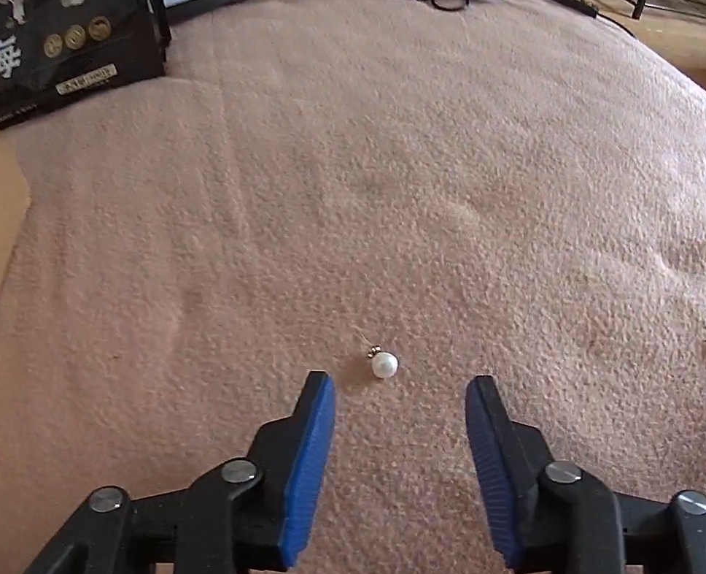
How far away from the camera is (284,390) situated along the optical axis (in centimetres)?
15.0

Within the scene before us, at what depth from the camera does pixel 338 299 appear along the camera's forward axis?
0.17m

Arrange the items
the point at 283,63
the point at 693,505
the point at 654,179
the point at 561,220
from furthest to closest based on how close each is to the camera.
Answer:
the point at 283,63, the point at 654,179, the point at 561,220, the point at 693,505

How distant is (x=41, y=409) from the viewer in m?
0.14

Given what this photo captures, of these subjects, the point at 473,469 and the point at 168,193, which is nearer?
the point at 473,469

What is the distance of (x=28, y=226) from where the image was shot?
19.4 centimetres

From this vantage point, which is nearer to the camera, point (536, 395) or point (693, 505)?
point (693, 505)

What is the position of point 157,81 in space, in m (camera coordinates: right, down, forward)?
(-0.138, -0.139, 0.268)

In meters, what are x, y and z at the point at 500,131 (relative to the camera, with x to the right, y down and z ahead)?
(0.081, -0.086, 0.231)

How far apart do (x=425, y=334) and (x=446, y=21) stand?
29.0 cm

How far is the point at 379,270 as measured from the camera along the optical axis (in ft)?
0.58

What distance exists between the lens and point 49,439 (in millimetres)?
135

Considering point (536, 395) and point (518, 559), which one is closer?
point (518, 559)

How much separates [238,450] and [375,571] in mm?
58

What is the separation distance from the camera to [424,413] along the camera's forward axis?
146 mm

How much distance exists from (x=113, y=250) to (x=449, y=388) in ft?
0.51

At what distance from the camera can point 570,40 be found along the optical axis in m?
0.32

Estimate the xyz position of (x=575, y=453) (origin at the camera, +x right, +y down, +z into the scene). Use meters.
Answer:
(0.076, 0.058, 0.135)

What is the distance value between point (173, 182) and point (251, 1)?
250mm

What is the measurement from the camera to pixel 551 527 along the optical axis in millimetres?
63

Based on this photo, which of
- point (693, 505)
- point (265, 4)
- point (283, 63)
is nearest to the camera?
point (693, 505)

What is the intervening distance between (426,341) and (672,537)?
113mm

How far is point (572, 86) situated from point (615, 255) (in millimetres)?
155
